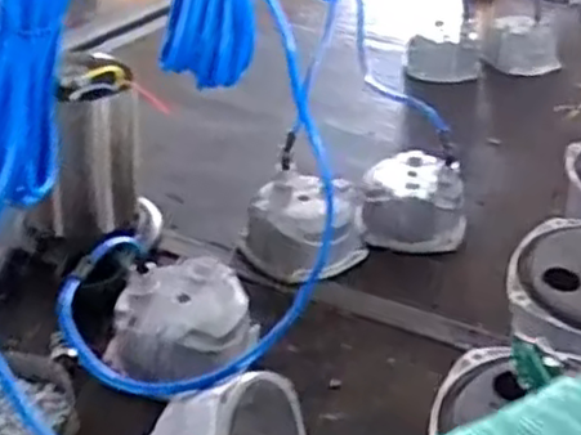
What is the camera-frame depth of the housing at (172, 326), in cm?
81.3
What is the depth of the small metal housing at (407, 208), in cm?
105.1
